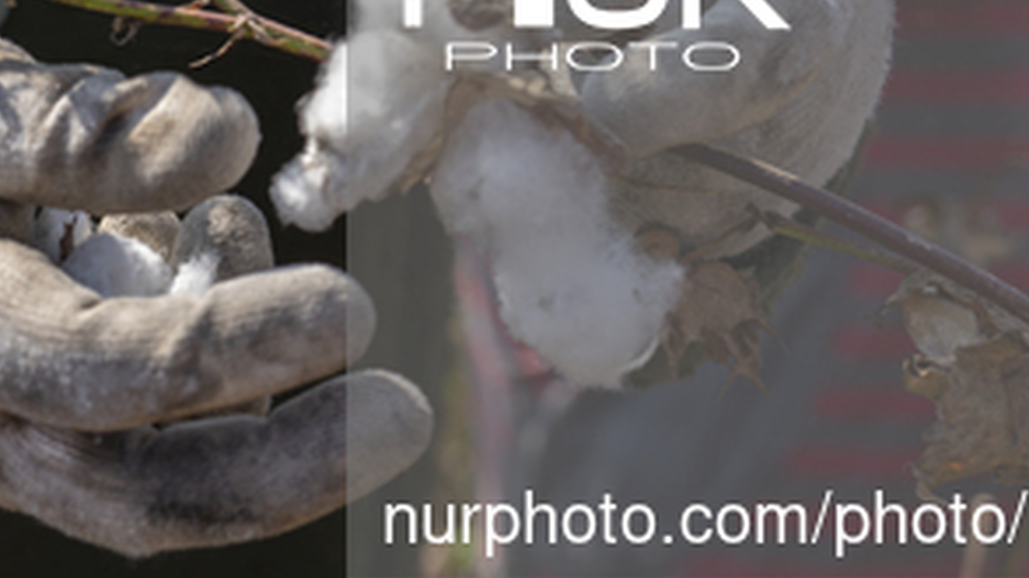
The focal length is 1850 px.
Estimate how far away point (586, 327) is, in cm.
44.1
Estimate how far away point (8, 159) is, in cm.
38.3
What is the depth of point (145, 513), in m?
0.380
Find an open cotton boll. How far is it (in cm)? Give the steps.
Position in the image: (554, 243)
Edge pixels: (467, 117), (635, 366)
Span in the image = sqrt((635 - 467)^2 + (366 - 117)^2) = 300 px
Actual span ≈ 7.0 cm
Depth = focal length * actual span / span in the image = 1850 * 7.0 / 300 = 43.2 cm
